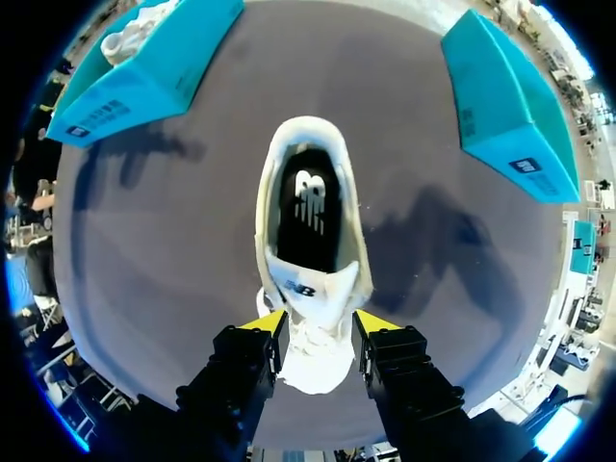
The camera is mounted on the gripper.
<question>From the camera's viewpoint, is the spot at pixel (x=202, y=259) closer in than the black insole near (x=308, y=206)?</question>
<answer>No</answer>
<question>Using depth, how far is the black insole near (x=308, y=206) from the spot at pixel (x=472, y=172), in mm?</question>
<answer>~267 mm</answer>
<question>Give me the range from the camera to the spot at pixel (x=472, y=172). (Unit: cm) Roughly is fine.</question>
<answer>~24 cm</answer>
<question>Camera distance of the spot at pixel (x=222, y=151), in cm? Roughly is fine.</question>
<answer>~21 cm</answer>
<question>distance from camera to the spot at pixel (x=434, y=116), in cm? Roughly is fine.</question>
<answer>~23 cm</answer>
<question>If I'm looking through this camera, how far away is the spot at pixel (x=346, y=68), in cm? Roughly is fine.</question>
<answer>~21 cm</answer>
